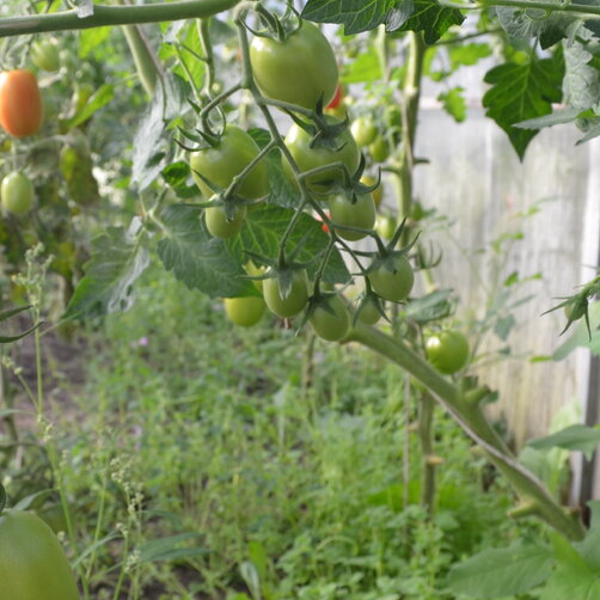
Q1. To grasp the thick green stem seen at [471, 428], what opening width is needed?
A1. Around 19mm

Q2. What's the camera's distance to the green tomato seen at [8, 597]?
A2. Around 407mm

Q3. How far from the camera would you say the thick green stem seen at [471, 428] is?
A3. Around 903mm

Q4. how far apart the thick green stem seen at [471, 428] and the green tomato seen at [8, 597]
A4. Around 560mm

